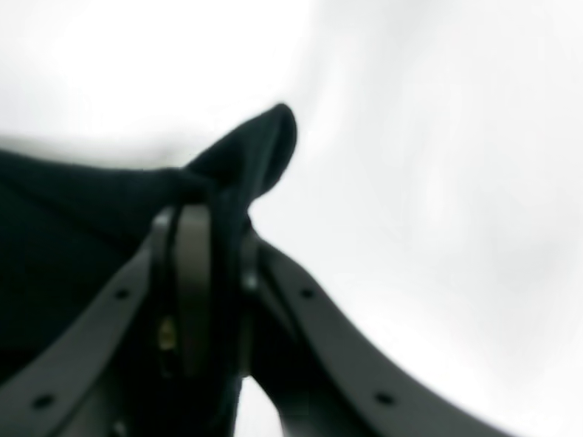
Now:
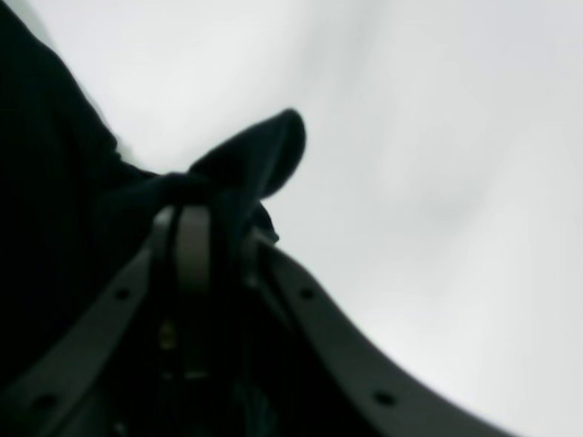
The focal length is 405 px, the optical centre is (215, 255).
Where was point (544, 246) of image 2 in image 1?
out of view
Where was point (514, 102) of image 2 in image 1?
out of view
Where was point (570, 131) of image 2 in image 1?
out of view
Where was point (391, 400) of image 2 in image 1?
on the gripper
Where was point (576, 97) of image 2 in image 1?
out of view
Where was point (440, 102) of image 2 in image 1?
out of view
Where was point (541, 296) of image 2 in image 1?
out of view
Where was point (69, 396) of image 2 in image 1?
on the gripper
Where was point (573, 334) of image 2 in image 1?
out of view
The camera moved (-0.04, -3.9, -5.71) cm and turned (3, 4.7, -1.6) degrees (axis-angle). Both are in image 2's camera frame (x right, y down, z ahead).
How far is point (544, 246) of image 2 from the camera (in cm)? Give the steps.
In image 1: out of view, so can't triangulate
Depth by eye ≈ 26.9 cm
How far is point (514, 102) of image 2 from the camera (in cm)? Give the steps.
In image 1: out of view, so can't triangulate
Depth by eye ≈ 26.8 cm
